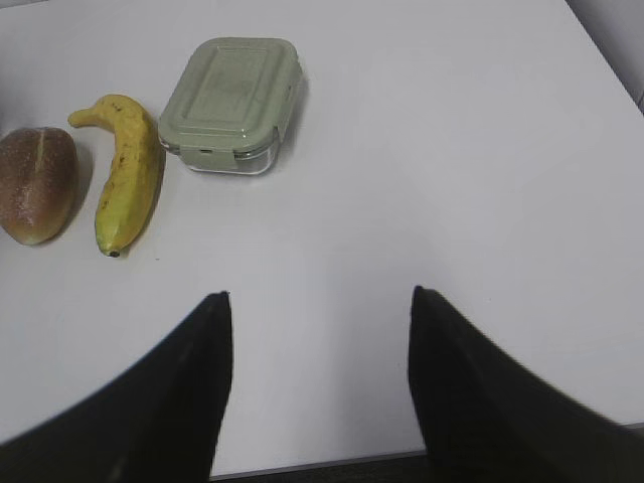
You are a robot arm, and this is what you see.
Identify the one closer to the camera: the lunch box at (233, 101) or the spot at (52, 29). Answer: The lunch box at (233, 101) sits closer.
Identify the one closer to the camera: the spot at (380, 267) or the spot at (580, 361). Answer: The spot at (580, 361) sits closer.
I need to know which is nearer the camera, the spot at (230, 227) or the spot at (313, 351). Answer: The spot at (313, 351) is in front.
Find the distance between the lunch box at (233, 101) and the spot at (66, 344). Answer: The distance is about 23.2 centimeters.
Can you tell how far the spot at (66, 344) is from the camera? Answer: I'd say 37.5 centimeters.
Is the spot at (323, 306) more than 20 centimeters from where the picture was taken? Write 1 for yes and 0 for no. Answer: 1
